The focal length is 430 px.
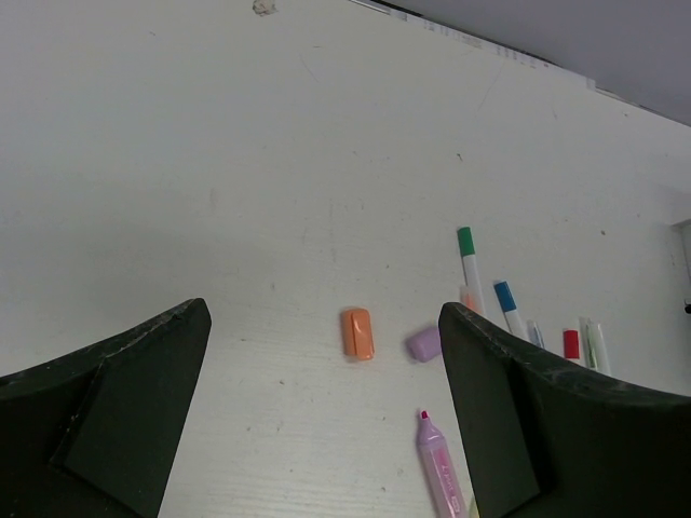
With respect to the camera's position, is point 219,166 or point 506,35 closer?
point 219,166

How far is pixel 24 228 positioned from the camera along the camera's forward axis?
321 mm

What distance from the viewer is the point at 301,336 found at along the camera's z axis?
36.3cm

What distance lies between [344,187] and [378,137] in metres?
0.07

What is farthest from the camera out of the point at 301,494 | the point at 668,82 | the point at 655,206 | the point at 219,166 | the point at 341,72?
the point at 668,82

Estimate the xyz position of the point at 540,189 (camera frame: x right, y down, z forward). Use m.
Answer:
(0.240, -0.087, 0.498)

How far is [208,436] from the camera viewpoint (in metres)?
0.32

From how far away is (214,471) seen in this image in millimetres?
314

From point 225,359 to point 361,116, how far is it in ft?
0.93

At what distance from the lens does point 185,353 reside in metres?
0.13

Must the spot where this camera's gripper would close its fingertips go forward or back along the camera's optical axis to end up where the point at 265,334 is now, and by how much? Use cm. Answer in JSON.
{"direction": "forward", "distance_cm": 20.5}

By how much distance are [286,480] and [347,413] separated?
70mm

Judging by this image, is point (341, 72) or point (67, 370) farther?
point (341, 72)

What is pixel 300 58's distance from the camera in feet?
1.46

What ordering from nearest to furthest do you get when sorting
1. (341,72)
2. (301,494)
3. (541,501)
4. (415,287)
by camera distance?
(541,501)
(301,494)
(415,287)
(341,72)

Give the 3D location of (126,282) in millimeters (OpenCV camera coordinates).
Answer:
(-166, 15, 332)

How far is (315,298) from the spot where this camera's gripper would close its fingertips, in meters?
0.23

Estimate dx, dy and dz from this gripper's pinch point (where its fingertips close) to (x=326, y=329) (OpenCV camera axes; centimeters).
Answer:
(-0.4, 4.1, 22.2)

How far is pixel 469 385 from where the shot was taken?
11.7cm

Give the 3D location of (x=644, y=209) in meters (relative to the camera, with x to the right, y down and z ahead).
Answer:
(0.398, -0.069, 0.544)

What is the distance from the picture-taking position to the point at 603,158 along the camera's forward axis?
548mm

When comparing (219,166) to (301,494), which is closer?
(301,494)

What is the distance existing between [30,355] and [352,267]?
260mm

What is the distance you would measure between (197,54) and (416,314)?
32.9cm

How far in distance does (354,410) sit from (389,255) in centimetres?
14.7

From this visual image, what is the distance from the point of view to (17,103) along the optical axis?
1.132 feet

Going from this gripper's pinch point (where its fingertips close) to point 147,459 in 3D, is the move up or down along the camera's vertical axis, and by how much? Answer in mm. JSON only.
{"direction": "down", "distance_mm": 32}
